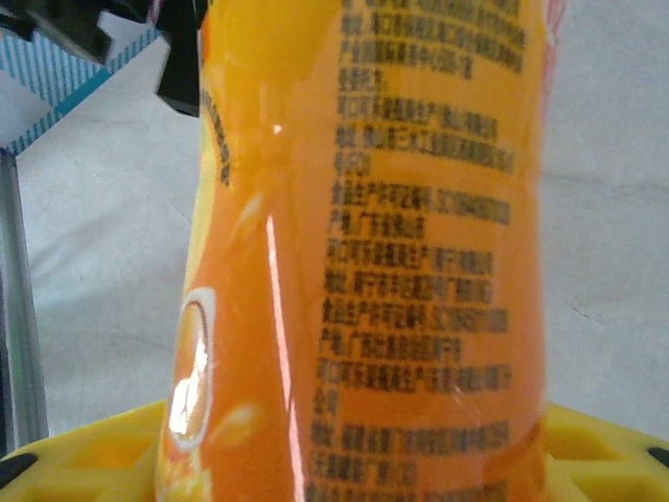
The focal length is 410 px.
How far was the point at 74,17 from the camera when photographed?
0.351ft

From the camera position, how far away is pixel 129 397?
28.5 centimetres

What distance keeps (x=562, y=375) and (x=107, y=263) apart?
1.138ft

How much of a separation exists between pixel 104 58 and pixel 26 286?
35.6 centimetres

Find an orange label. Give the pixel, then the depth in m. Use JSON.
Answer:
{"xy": [397, 261], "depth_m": 0.050}

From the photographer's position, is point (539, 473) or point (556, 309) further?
point (556, 309)

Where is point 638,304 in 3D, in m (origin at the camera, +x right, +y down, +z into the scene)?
(0.148, 0.025, 0.195)

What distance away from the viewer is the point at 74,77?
0.530 meters

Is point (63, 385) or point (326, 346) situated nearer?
point (326, 346)

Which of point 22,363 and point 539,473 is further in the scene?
point 22,363

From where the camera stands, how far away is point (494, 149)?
56 mm

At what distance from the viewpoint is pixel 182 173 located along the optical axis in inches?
14.31

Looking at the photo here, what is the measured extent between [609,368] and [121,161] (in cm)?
42.8

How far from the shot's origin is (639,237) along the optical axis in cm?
20.6

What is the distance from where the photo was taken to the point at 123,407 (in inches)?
11.17

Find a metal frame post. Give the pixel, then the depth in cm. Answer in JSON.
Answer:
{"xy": [19, 315], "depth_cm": 37.0}

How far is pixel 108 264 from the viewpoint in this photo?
0.352 metres

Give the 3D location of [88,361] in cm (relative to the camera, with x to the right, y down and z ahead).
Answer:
(-18.6, 8.4, 31.5)

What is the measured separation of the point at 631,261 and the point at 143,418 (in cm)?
22.7
